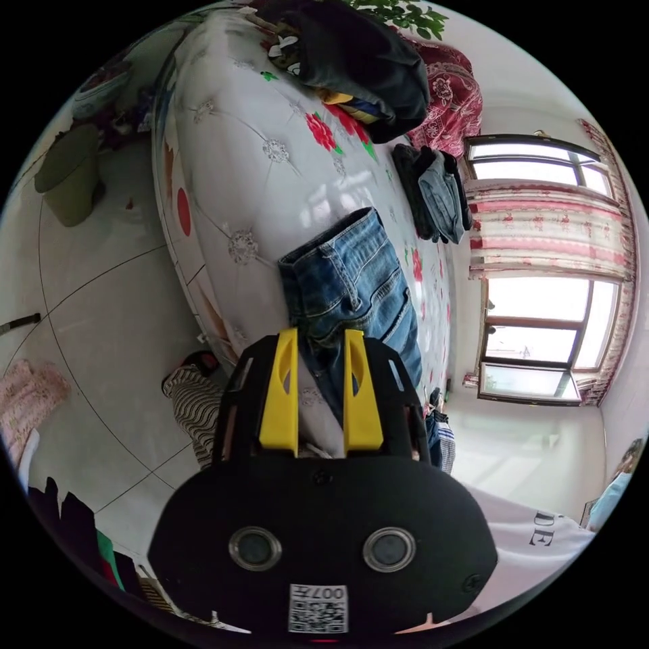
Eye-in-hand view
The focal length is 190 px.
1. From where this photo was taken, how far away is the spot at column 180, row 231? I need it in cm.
37.2
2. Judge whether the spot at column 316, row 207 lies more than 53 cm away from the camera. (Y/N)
N
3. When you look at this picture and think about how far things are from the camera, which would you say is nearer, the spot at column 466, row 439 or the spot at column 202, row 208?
spot at column 202, row 208
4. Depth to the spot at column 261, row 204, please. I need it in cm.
20.0
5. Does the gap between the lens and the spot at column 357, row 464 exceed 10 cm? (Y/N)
N
